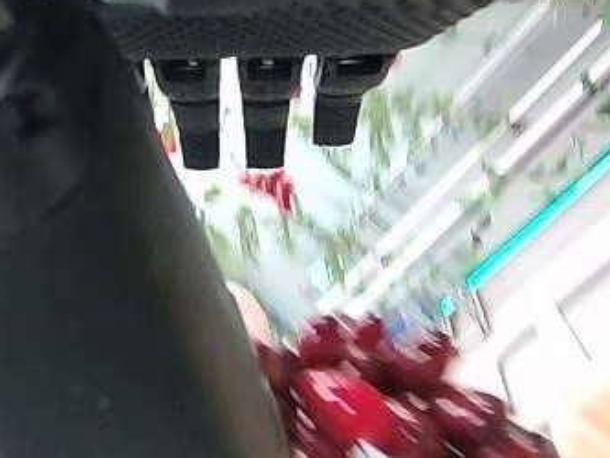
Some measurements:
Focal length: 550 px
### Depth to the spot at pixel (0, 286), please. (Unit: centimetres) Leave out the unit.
5.5

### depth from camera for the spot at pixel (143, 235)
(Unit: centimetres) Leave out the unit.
6.4

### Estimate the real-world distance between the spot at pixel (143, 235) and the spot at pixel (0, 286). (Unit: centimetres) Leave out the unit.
1.7

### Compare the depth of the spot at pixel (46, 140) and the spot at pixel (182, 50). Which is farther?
spot at pixel (182, 50)

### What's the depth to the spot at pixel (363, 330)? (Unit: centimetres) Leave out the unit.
18.1

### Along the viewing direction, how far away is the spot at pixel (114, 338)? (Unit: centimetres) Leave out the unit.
6.4

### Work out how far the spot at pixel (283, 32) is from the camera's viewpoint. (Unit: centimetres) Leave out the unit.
7.7

